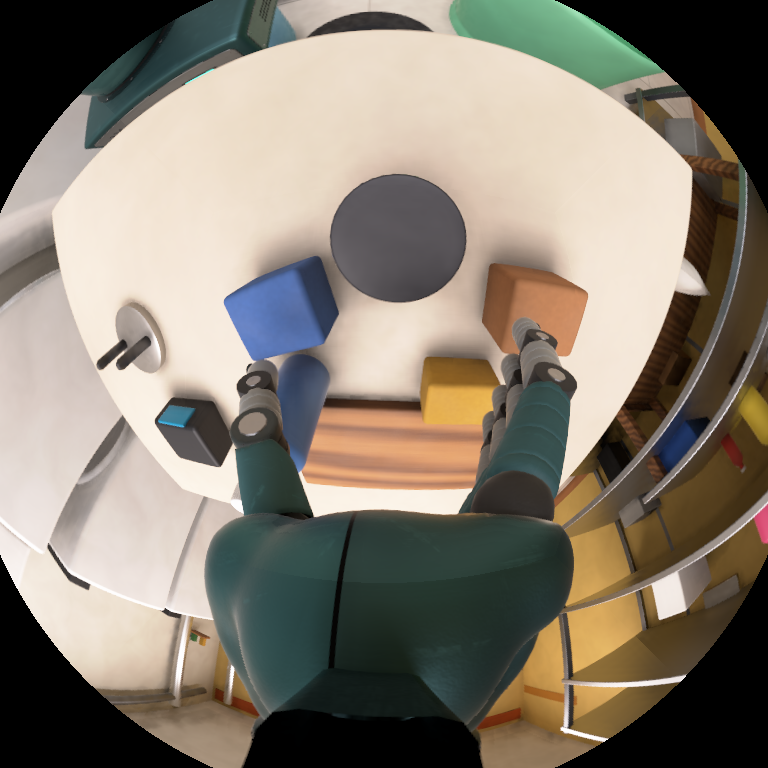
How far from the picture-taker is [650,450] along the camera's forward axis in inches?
24.29

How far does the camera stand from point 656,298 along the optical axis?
0.172 meters

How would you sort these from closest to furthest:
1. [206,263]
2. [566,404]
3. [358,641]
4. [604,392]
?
1. [358,641]
2. [566,404]
3. [206,263]
4. [604,392]

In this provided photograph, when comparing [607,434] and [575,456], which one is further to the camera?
[607,434]

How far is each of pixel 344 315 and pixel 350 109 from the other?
188mm

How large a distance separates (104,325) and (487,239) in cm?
54.4

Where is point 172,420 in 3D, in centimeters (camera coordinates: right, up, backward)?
(-28.5, -4.9, -25.6)

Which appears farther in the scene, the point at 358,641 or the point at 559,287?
the point at 559,287

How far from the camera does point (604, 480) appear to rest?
151.6 cm

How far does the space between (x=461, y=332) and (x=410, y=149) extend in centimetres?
17.1

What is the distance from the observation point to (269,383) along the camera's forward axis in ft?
0.396

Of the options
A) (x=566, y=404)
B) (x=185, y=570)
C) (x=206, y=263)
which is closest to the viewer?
(x=566, y=404)

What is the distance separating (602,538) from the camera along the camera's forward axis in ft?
4.365

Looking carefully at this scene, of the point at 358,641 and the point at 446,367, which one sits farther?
the point at 446,367

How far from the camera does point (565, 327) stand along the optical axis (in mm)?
157

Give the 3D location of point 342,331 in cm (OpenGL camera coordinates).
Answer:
(-4.0, 5.0, -23.6)

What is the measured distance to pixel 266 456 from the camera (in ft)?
0.273

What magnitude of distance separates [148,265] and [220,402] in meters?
0.210

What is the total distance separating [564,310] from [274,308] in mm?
210

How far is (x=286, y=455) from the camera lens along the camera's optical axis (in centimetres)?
9.0

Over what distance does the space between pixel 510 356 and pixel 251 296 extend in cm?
17.2

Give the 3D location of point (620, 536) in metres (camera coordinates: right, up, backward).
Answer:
(1.888, -1.218, -1.114)

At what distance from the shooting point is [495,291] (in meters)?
0.179
